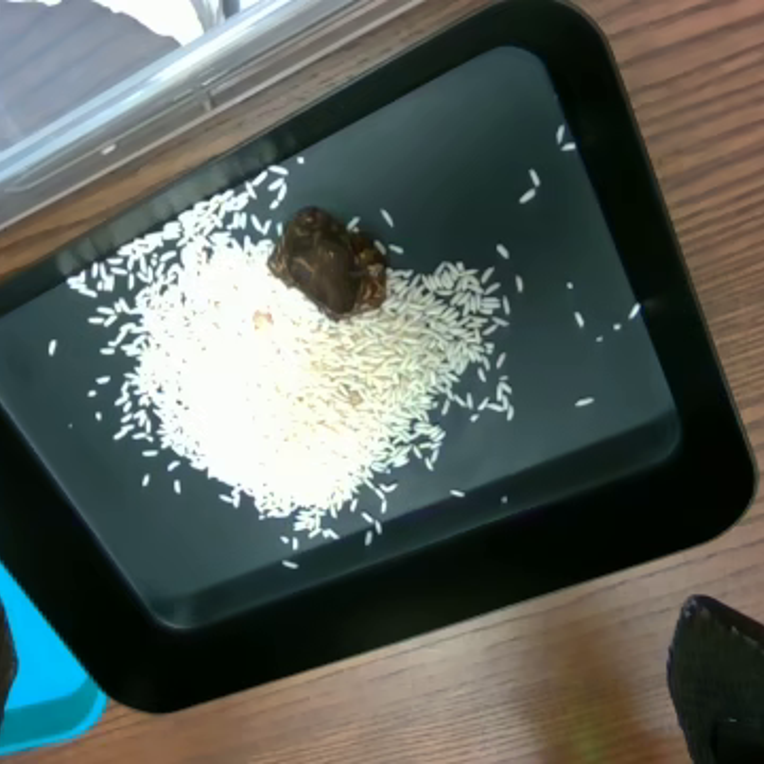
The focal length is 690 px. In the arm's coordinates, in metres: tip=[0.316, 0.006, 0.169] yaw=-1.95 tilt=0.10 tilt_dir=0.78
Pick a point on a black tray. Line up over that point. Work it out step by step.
Black tray: pixel (605, 484)
Going straight down, the gripper lands at: (381, 299)
Gap right in the image ≈ 0.091 m
Gap up in the image ≈ -0.076 m
Image right, in the arm's axes = (cos(yaw), sin(yaw)) = (cos(-1.95), sin(-1.95)) = (-0.370, -0.929)
Image up, in the arm's axes = (-sin(yaw), cos(yaw)) = (0.929, -0.370)
Move = gap right × image right + gap up × image up = 0.091 × (-0.370, -0.929) + (-0.076) × (0.929, -0.370) = (-0.104, -0.056) m
New position = tip + move = (0.316, 0.006) + (-0.104, -0.056) = (0.212, -0.050) m
Length of the move = √((-0.104)² + (-0.056)²) = 0.118 m
Lined up already (within 0.02 m)? 0.118 ≥ 0.02, so no
